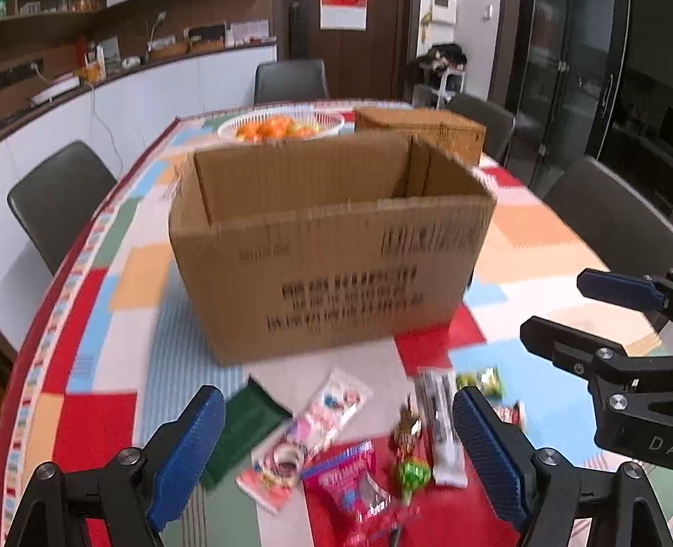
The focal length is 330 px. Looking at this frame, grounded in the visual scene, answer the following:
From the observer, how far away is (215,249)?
19.1cm

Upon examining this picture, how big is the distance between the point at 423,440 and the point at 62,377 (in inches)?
14.57

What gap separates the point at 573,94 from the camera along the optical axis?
1129 mm

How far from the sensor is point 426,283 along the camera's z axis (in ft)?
0.854

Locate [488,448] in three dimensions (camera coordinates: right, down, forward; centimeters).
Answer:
(4.3, 4.8, 7.6)

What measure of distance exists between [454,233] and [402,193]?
0.152m

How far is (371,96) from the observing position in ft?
7.612

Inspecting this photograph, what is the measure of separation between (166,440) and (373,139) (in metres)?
0.314

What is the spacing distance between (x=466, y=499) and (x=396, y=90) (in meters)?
2.645

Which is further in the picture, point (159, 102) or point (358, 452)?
point (159, 102)

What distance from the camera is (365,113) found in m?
0.606

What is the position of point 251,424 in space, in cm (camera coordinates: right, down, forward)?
(-6.7, 11.7, 23.2)

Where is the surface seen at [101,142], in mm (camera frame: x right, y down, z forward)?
(-1115, -653, 1187)

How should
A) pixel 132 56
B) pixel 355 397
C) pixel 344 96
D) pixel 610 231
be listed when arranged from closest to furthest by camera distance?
pixel 355 397 < pixel 610 231 < pixel 132 56 < pixel 344 96

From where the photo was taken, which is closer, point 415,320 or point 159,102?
point 415,320

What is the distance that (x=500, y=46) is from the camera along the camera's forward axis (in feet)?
4.626

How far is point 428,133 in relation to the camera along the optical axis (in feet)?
1.884

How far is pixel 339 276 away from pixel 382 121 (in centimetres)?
44.1

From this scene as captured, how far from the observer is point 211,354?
0.292 metres

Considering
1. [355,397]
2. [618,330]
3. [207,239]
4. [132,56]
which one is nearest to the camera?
[207,239]

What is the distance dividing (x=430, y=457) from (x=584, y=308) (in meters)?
0.300

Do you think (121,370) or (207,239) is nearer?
(207,239)

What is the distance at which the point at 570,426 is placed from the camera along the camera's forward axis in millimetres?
227
